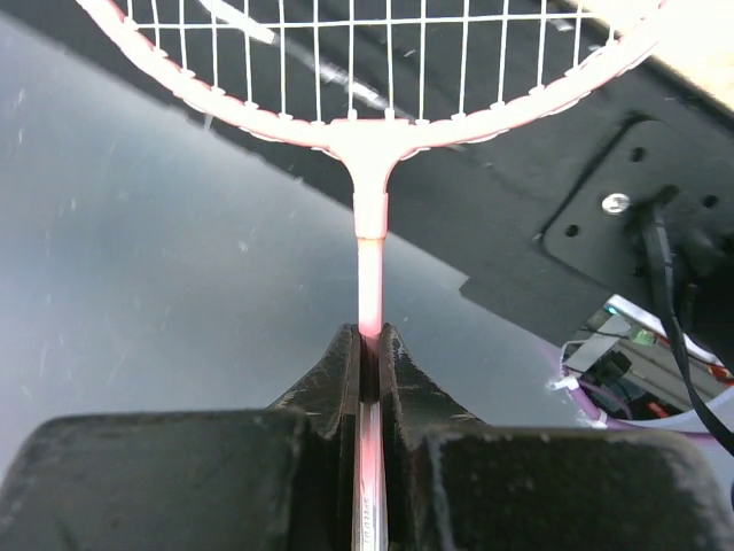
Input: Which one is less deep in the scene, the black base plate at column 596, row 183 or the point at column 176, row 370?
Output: The black base plate at column 596, row 183 is nearer.
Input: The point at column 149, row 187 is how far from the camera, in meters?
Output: Close to 0.222 m.
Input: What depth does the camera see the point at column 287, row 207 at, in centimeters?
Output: Its depth is about 22.0 cm.
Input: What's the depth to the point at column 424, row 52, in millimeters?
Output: Close to 183 mm.
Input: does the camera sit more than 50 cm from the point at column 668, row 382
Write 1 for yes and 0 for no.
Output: 0
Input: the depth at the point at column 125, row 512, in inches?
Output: Close to 1.2 in.
